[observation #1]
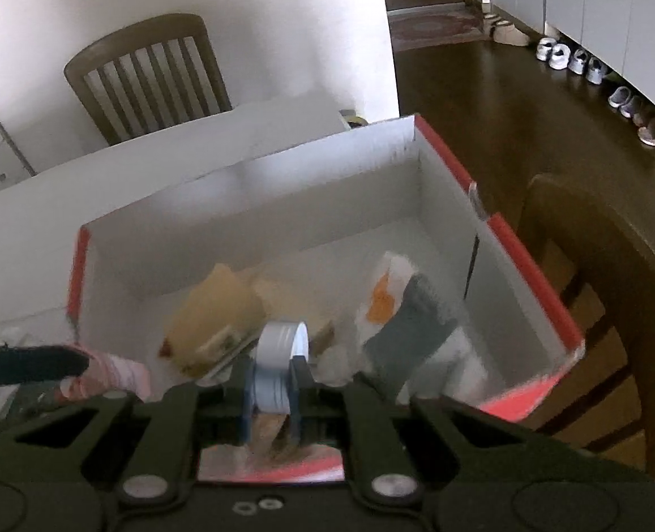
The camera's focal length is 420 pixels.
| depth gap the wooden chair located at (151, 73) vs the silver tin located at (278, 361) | 88 centimeters |
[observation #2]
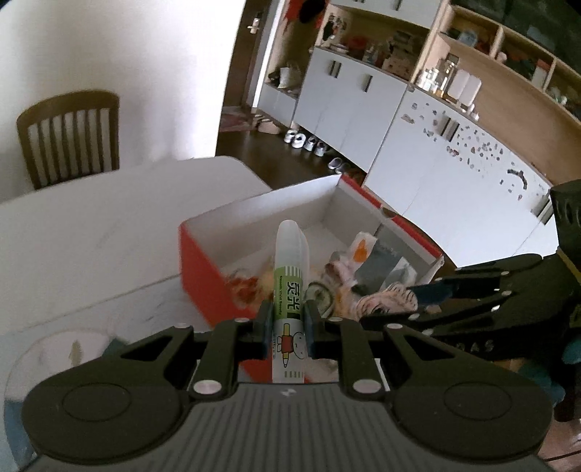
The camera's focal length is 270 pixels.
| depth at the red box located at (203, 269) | 25 centimeters |
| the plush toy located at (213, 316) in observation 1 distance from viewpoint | 25 centimeters |
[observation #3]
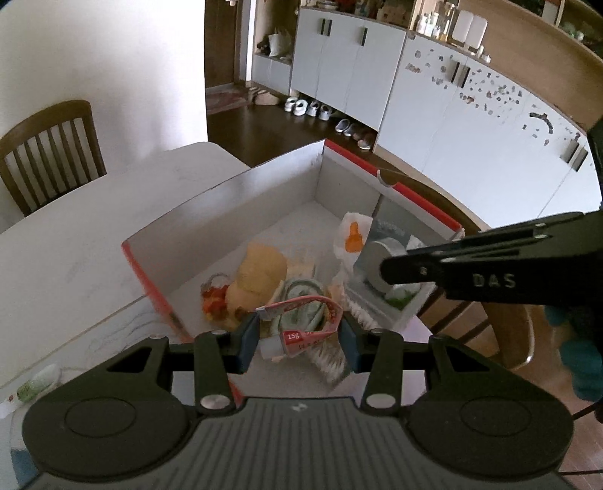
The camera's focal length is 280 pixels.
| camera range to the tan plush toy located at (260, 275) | 25 centimeters |
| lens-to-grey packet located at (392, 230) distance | 29 centimeters |
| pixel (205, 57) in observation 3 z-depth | 220 centimeters |
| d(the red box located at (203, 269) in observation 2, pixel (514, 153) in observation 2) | 174 centimeters |
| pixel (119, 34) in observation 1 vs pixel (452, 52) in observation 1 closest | pixel (119, 34) in observation 1 |
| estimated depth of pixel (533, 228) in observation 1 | 38 centimeters |
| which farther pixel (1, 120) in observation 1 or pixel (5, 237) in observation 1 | pixel (1, 120) in observation 1 |
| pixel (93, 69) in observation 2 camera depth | 66 centimeters |
